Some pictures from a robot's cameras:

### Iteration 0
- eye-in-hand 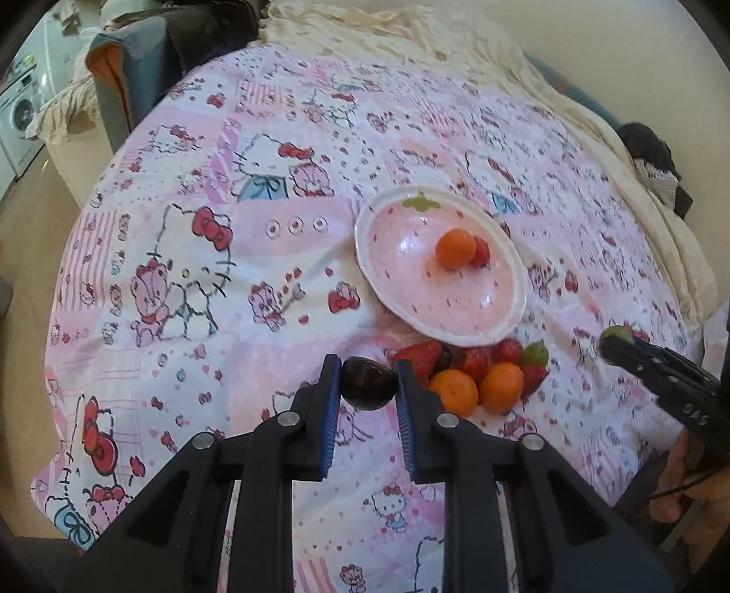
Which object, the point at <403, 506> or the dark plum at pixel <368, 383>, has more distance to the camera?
That would be the point at <403, 506>.
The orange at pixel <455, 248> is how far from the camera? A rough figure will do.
Its depth is about 27 centimetres.
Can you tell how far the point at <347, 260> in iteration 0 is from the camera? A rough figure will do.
26 centimetres.
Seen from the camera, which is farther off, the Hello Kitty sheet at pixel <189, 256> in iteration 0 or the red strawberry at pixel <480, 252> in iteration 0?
The red strawberry lies farther out.

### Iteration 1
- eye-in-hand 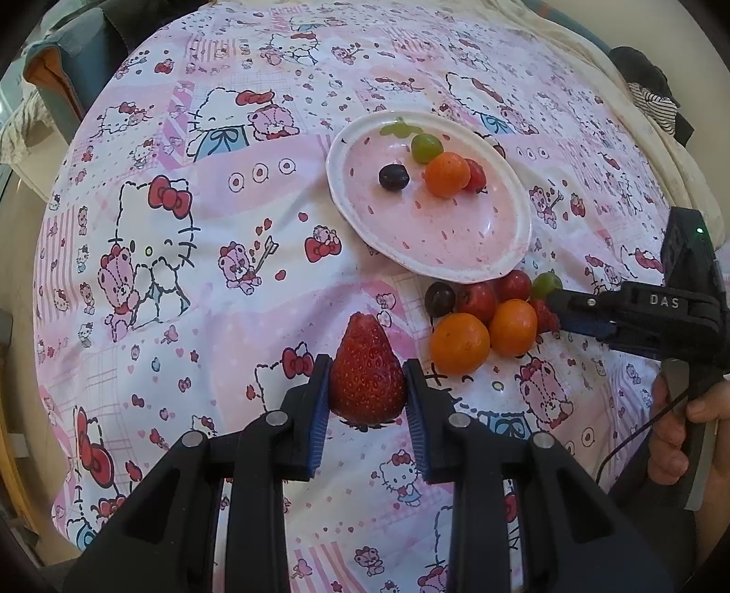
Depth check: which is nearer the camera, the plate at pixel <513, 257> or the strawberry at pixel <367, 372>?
It looks like the strawberry is nearer.
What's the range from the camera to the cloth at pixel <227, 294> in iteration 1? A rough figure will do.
Looks like 18 centimetres.
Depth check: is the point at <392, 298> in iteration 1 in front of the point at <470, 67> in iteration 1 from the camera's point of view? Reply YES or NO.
YES
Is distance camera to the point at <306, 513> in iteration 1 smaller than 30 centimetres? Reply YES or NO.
YES
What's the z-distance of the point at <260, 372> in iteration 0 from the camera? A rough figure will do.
I'd estimate 18 centimetres.
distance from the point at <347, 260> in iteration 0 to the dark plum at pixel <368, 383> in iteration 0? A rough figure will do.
I'd say 17 centimetres.
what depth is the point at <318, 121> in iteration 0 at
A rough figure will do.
Roughly 36 centimetres from the viewpoint.
